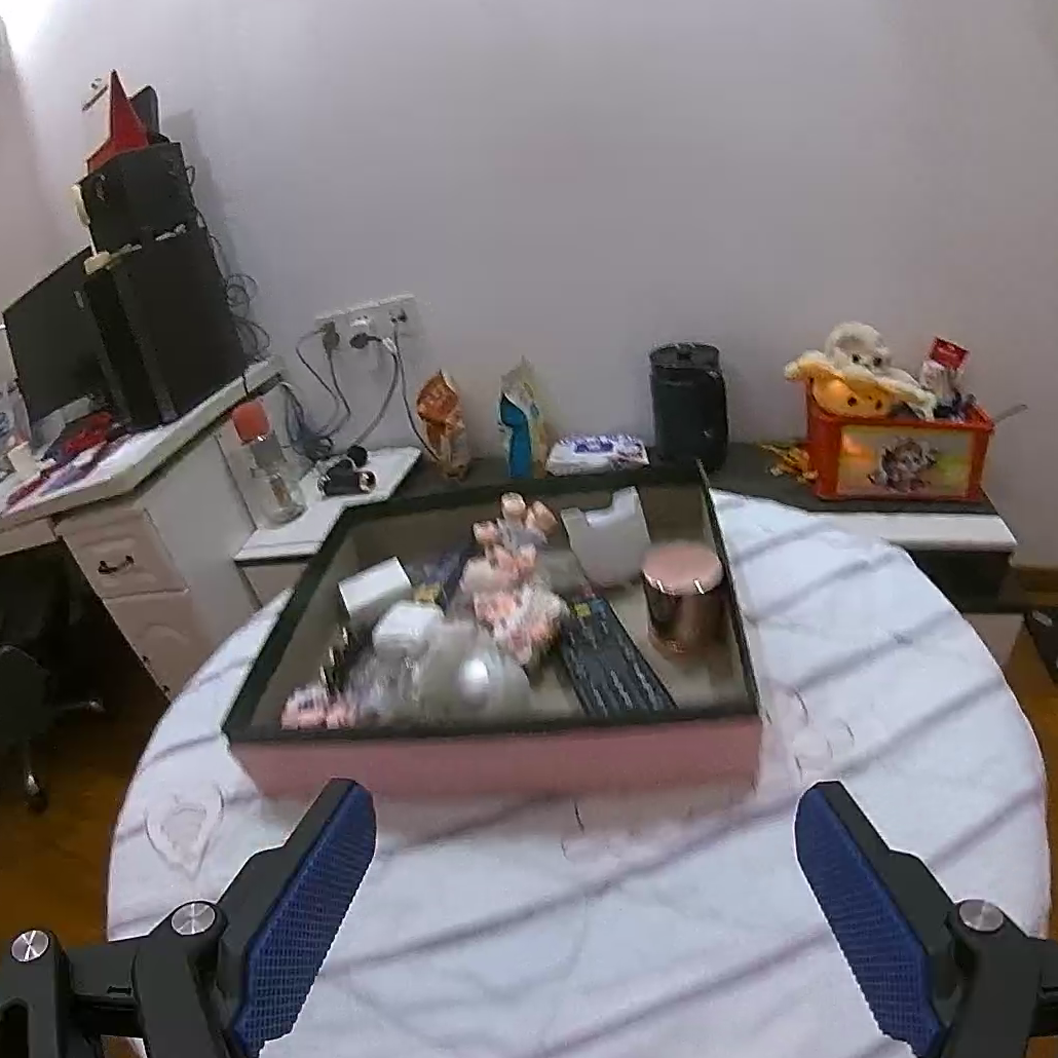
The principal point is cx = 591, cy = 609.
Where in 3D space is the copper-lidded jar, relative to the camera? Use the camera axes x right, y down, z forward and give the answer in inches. (2.2, -1.1, 13.7)
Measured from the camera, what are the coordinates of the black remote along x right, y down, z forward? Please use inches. (0.7, 1.2, 13.3)
